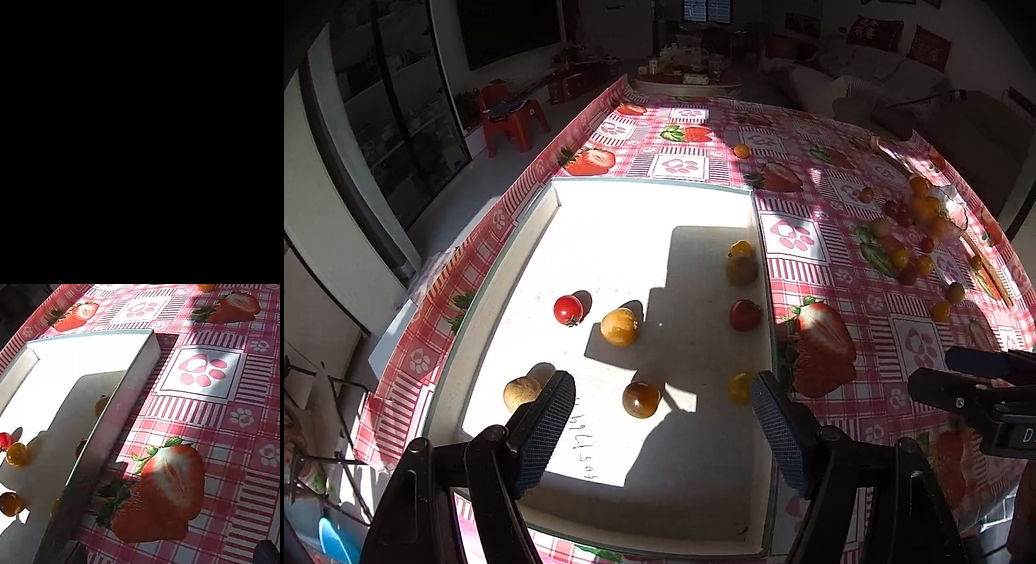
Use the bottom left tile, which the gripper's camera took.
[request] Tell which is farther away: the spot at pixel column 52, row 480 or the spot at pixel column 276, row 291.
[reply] spot at pixel column 276, row 291
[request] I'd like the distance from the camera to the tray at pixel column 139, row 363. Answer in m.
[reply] 0.236
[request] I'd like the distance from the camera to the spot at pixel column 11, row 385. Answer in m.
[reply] 0.340
